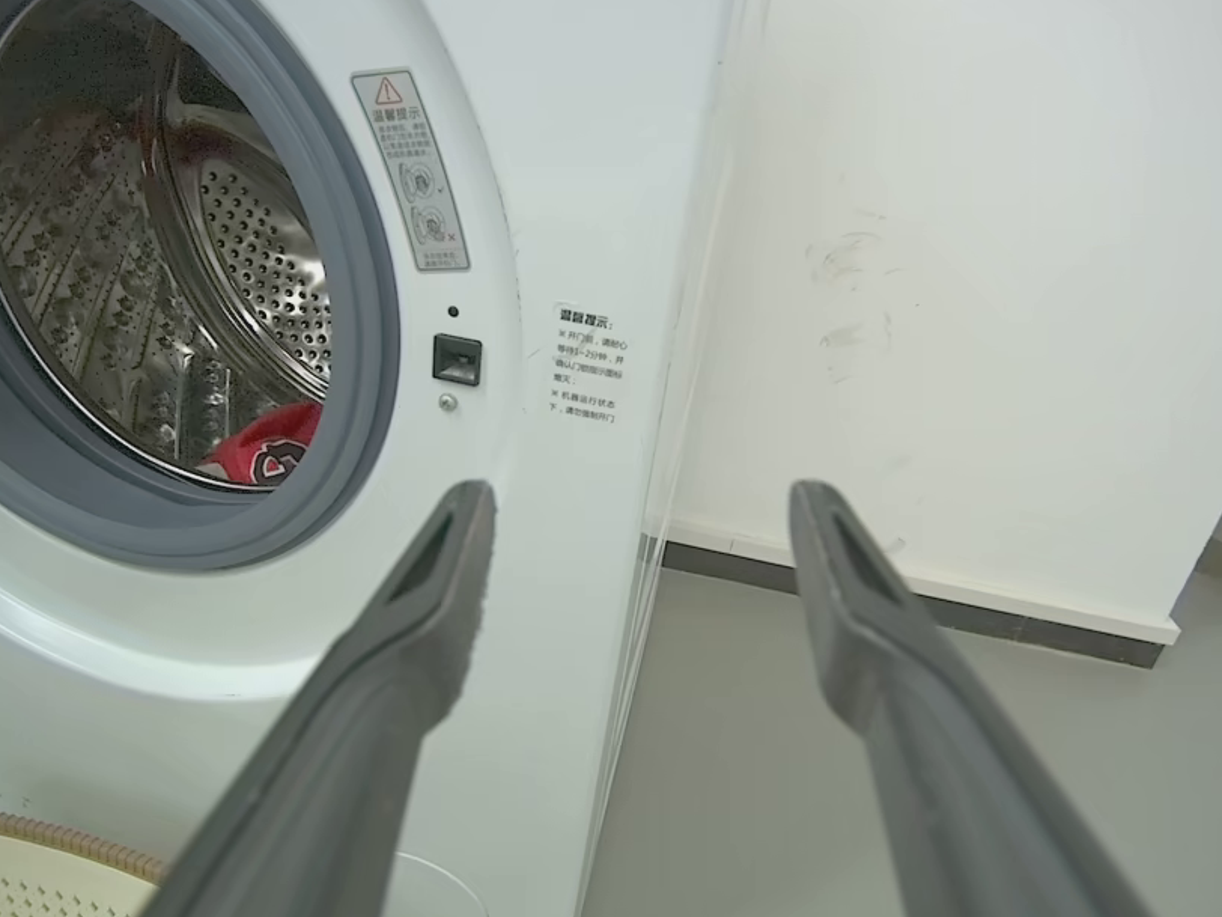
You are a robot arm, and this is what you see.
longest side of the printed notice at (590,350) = 4.7 cm
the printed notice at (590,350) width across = 3.1 cm
